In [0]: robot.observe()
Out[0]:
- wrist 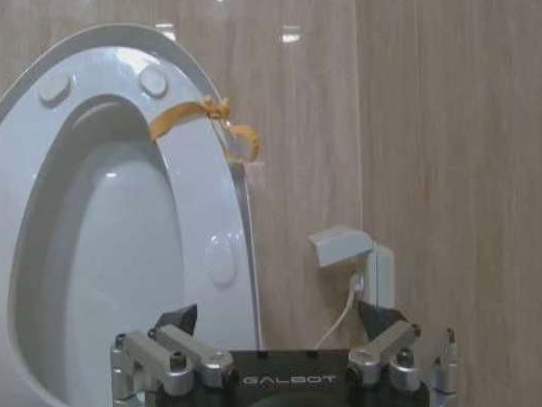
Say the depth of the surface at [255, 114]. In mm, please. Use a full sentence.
The distance between the lens and the surface at [255, 114] is 731 millimeters.
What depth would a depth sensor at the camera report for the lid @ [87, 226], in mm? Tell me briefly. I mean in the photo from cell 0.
The depth of the lid @ [87, 226] is 469 millimeters.
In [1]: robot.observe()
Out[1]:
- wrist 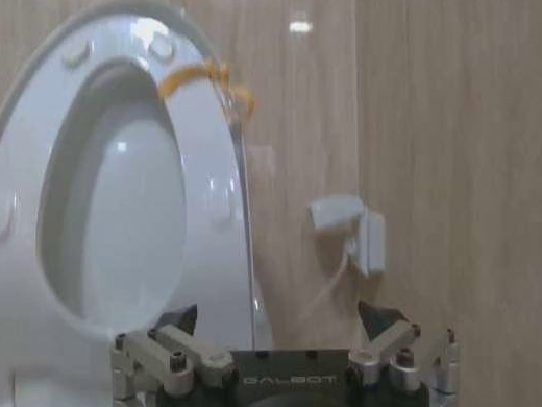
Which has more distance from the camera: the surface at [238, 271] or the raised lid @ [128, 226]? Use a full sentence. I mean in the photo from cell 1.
Depth comparison of the raised lid @ [128, 226] and the surface at [238, 271]: the farther is the raised lid @ [128, 226].
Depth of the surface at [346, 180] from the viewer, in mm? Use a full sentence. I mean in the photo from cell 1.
The distance from the camera to the surface at [346, 180] is 823 millimeters.
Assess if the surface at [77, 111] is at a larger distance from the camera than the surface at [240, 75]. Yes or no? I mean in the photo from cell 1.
No.
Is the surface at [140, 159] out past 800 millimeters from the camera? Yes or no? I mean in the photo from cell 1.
No.
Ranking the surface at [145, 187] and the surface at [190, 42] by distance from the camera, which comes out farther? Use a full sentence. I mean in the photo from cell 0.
Between the surface at [145, 187] and the surface at [190, 42], the more distant from the lens is the surface at [190, 42].
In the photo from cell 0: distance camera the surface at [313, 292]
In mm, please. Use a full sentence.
Looking through the camera, the surface at [313, 292] is about 737 millimeters away.
